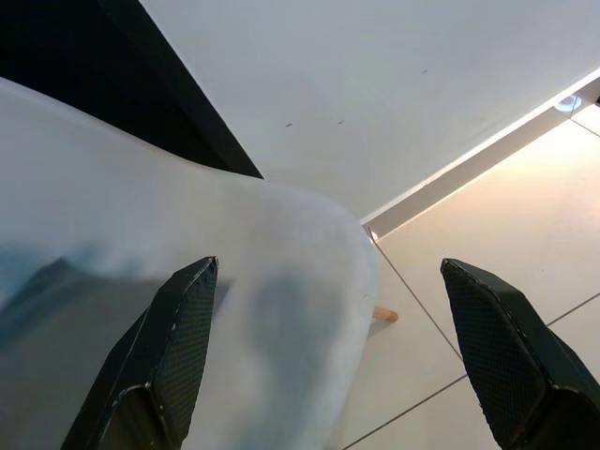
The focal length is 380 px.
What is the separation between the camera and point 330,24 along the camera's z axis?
0.526m

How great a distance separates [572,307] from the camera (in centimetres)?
75.3

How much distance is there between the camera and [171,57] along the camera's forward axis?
465 millimetres

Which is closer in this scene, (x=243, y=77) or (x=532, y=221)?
(x=243, y=77)

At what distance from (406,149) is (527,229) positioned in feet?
1.114

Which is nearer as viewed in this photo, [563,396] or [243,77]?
[563,396]

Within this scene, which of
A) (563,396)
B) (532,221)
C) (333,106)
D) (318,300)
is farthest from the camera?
(532,221)

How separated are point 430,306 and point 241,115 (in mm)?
579

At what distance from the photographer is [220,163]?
0.601m

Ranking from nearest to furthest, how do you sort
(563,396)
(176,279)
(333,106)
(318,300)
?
1. (563,396)
2. (176,279)
3. (318,300)
4. (333,106)

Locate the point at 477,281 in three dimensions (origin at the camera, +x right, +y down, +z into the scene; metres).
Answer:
(0.042, 0.015, 0.091)

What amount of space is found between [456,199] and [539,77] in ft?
1.052

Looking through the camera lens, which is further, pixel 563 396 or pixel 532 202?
pixel 532 202

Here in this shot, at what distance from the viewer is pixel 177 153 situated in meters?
0.573

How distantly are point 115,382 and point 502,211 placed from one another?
98.3 cm

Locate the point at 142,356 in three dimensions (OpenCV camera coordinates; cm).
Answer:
(-3.0, 2.6, 7.3)

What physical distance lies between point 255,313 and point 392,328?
47.7 centimetres

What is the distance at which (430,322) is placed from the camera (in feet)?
2.707

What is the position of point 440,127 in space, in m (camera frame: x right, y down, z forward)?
(0.295, -0.195, 0.806)

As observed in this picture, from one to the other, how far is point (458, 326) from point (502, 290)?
0.84 inches

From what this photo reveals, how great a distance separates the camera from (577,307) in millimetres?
749

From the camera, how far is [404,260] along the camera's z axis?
924mm

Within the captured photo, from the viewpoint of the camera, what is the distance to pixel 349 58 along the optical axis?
22.88 inches
